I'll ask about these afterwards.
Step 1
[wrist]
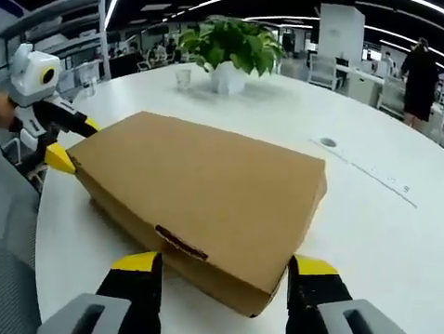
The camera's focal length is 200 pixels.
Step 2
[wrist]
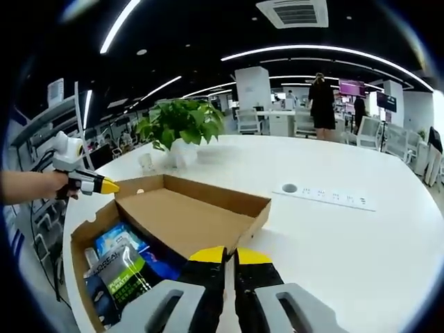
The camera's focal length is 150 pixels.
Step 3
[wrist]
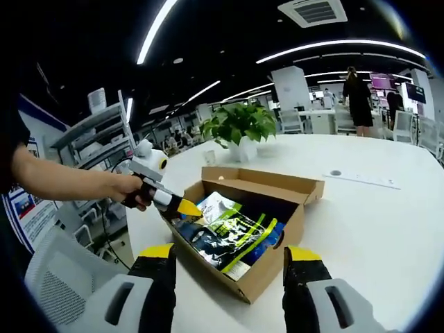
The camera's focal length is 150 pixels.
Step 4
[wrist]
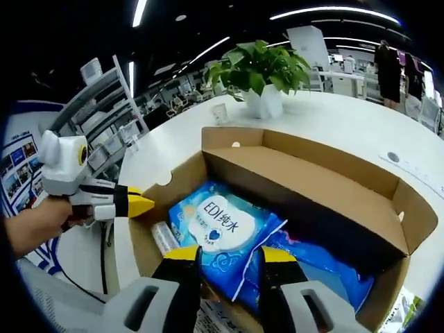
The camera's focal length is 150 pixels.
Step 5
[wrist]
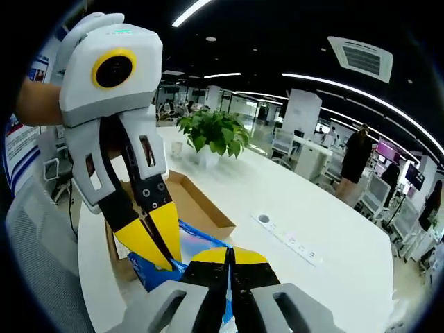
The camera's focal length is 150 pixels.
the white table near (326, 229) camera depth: 48.4cm
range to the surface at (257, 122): 538.0cm
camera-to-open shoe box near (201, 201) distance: 46.9cm
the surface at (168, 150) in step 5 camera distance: 90.2cm
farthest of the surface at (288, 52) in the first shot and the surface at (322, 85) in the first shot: the surface at (288, 52) in the first shot
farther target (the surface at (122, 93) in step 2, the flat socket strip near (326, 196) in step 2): the surface at (122, 93) in step 2
